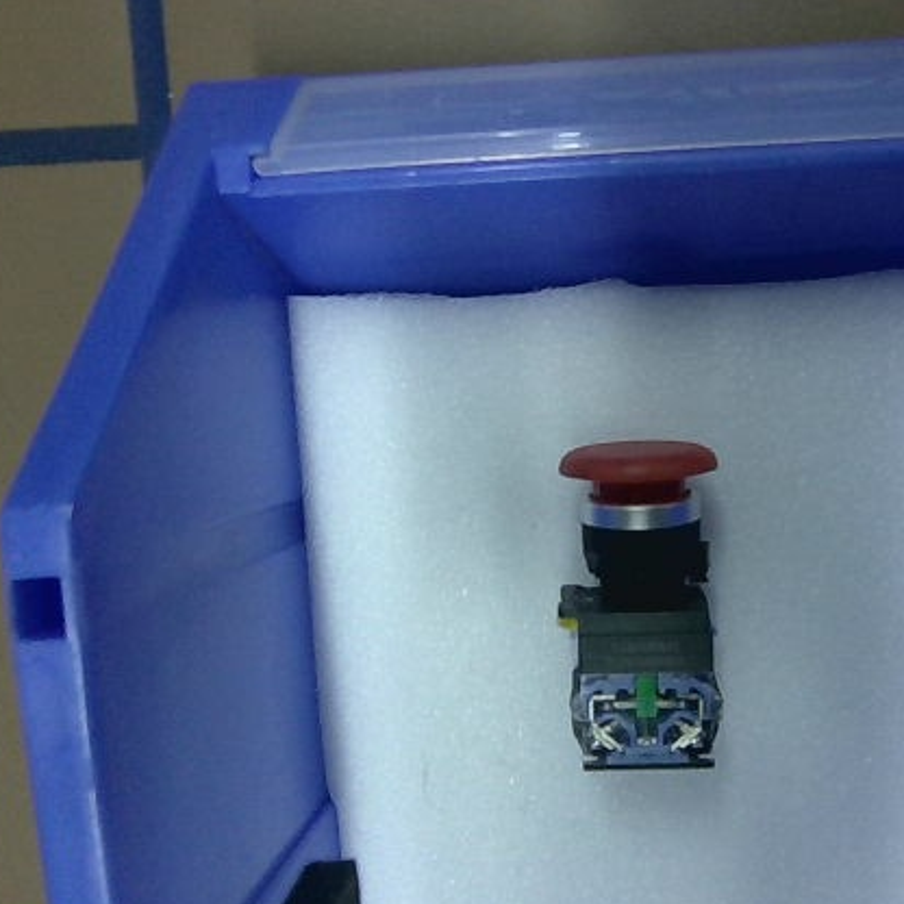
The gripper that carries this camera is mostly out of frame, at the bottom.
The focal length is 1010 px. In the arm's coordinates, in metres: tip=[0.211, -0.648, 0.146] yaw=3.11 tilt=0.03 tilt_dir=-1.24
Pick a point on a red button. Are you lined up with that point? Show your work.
Red button: at (644, 470)
Going straight down, the gripper lands at: (657, 729)
Offset right in the image ≈ -0.002 m
Offset up in the image ≈ 0.063 m
Image right, in the arm's axes = (cos(yaw), sin(yaw)) = (cos(3.11), sin(3.11)) = (-1.000, 0.032)
Image up, in the arm's axes = (-sin(yaw), cos(yaw)) = (-0.032, -1.000)
Move = offset right × image right + offset up × image up = -0.002 × (-1.000, 0.032) + 0.063 × (-0.032, -1.000) = (0.000, -0.063) m
New position = tip + move = (0.211, -0.648) + (0.000, -0.063) = (0.211, -0.711) m
Distance to move = √(0.000² + (-0.063)²) = 0.063 m
Lined up (within 0.02 m)? 0.063 ≥ 0.02, so no
